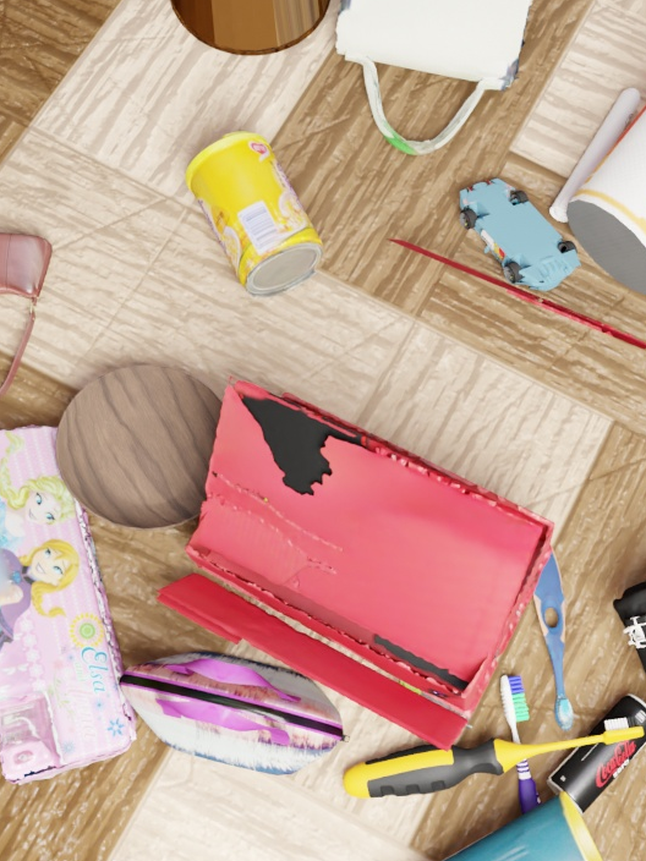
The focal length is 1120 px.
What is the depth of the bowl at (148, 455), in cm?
77.3
